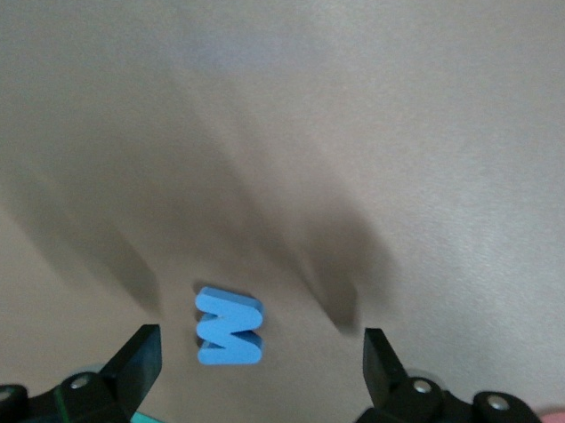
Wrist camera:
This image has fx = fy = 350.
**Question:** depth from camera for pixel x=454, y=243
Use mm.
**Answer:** Approx. 142 mm.

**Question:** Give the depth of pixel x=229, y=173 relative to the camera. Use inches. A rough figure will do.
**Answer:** Approx. 6 in.

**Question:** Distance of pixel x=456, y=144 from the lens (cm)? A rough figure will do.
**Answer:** Approx. 13 cm.

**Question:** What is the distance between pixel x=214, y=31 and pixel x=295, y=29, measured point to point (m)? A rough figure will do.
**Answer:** Approx. 0.03 m.

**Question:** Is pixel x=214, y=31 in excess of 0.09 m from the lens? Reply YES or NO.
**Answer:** YES.

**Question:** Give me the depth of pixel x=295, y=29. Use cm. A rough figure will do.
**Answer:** Approx. 13 cm.

